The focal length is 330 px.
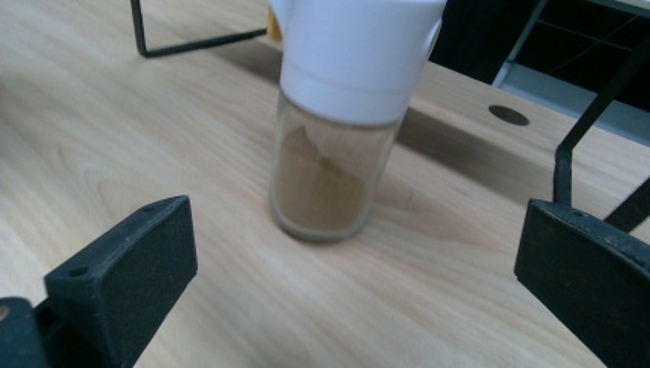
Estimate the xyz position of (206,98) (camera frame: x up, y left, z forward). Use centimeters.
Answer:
(5.7, 8.0, 22.5)

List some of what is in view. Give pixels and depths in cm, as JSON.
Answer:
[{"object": "small shaker jar", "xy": [338, 131], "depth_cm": 11.0}]

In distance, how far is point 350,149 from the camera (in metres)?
0.115

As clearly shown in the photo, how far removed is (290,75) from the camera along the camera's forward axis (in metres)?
0.108

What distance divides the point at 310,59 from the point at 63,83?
194 millimetres

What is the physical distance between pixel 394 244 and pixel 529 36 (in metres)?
1.235

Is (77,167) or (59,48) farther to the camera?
(59,48)

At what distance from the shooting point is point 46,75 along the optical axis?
0.211 metres

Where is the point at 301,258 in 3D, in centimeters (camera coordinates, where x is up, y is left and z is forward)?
(-3.1, 1.0, 14.0)

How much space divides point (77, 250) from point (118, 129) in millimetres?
83

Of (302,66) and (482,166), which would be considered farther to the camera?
(482,166)

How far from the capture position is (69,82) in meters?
0.209

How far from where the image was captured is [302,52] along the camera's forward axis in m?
0.100

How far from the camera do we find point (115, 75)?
227 millimetres

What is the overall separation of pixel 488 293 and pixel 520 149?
15.6cm

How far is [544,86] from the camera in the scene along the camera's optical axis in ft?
3.557

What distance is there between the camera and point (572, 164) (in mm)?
250

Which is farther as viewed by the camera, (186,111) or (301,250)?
(186,111)
